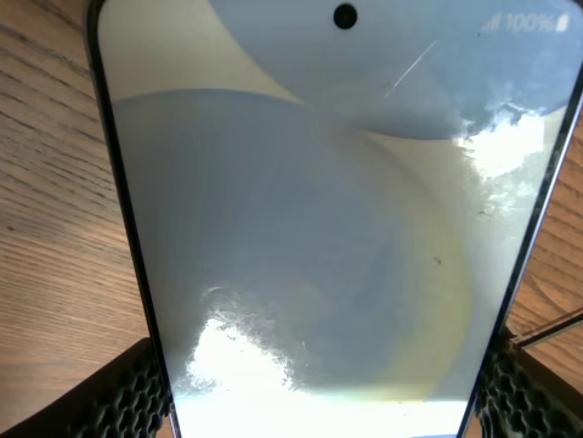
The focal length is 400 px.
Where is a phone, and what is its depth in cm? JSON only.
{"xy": [338, 133], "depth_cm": 6.2}
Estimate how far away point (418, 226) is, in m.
0.070
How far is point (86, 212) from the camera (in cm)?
13.0
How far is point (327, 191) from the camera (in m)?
0.067
